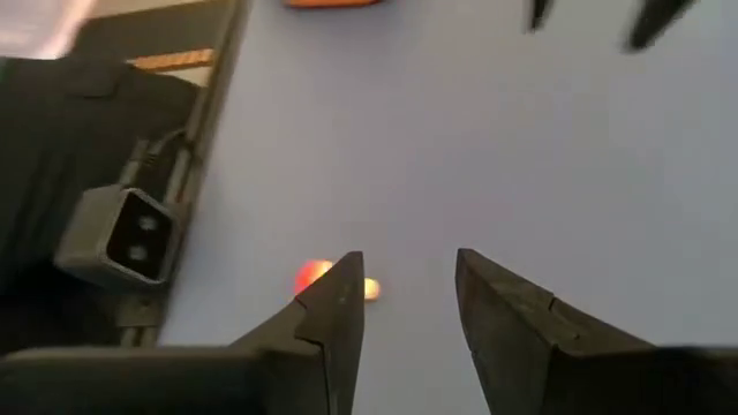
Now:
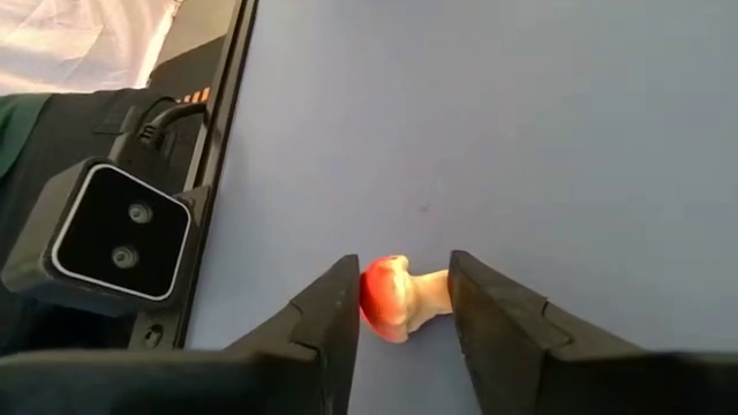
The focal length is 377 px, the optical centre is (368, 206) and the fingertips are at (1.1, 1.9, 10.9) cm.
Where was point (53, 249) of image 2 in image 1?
[104, 246]
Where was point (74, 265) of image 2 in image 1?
[111, 257]
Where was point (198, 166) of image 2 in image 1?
[180, 186]
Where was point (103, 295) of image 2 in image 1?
[122, 277]
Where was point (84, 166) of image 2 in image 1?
[119, 188]
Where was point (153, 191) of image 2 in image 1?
[156, 207]
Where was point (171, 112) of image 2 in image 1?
[166, 142]
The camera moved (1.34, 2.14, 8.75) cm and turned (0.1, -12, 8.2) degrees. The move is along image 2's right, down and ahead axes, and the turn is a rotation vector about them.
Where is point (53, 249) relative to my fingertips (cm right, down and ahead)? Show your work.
In image 1: (104, 246)
Lens distortion: small
With the camera's turn undone = (104, 246) rotated by (-0.1, 12, -8.2) degrees = (215, 270)
Parallax in x = 215 - 53 = 162 px
Pixels from centre = 215 - 368 = -153 px
Depth = (focal length * move right - pixels from centre * move ahead) / parallax = (377 * 1.34 - (-153) * 8.75) / 162 = (505.18 - (-1338.75)) / 162 = 1843.93 / 162 = 11.4 cm
Right of the camera ~ -9.7 cm
Down from the camera ~ 1.3 cm
From the fingertips = (right, down, depth) - fingertips = (-9.7, 1.3, 11.4) - (1.1, 1.9, 10.9) = (-10.8, -0.6, 0.5) cm
If I closed now, would that point be between the fingertips? no
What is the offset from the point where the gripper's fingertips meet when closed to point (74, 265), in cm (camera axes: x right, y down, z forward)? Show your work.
In image 1: (111, 257)
Lens distortion: small
With the camera's turn undone = (111, 257) rotated by (-0.1, 12, -8.2) degrees = (222, 279)
Parallax in x = 222 - 74 = 148 px
Pixels from centre = 222 - 368 = -146 px
Depth = (focal length * move right - pixels from centre * move ahead) / parallax = (377 * 1.34 - (-146) * 8.75) / 148 = (505.18 - (-1277.5)) / 148 = 1782.68 / 148 = 12.0 cm
Right of the camera = (x - centre x) * depth / focal length = (74 - 368) * 12.0 / 377 = -9.4 cm
Down from the camera = (y - centre y) * depth / focal length = (265 - 206) * 12.0 / 377 = 1.9 cm
From the fingertips = (right, down, depth) - fingertips = (-9.4, 1.9, 12.0) - (1.1, 1.9, 10.9) = (-10.5, 0.0, 1.1) cm
If I closed now, would that point be between the fingertips? no
